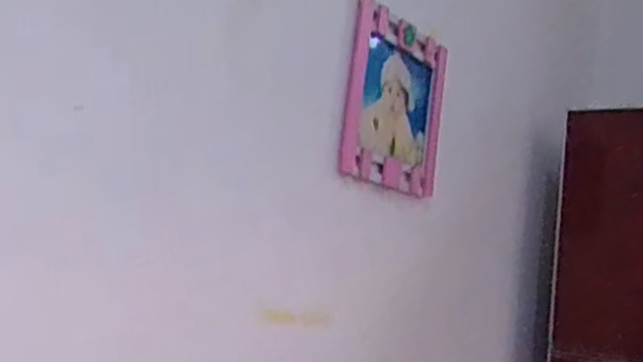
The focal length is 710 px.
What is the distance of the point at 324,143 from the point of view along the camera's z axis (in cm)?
132.7

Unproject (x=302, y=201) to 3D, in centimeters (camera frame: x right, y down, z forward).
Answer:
(-3.5, 3.9, 133.6)

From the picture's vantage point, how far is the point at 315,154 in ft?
4.328

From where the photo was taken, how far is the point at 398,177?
1.502 metres

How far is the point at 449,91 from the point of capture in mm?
2205

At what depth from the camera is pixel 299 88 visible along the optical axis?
127.1cm

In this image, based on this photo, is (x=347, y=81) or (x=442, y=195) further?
(x=442, y=195)

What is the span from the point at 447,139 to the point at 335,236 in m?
0.969

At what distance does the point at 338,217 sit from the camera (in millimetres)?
1394

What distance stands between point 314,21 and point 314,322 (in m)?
0.578

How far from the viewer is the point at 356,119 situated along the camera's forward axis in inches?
53.91

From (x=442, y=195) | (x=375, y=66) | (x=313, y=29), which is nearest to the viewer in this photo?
(x=313, y=29)

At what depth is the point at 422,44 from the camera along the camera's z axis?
5.068ft

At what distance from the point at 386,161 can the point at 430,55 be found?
272mm

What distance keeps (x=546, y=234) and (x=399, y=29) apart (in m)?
0.821

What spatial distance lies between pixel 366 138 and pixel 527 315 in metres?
0.902

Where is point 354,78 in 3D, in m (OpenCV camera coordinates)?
(0.063, -0.195, 1.348)

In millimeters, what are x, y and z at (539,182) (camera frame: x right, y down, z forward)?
(600, 4, 1944)

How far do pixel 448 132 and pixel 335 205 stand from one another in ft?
3.307

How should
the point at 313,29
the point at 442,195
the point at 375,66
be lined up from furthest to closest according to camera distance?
the point at 442,195 → the point at 375,66 → the point at 313,29

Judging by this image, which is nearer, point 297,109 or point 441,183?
point 297,109

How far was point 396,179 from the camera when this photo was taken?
1.503 meters
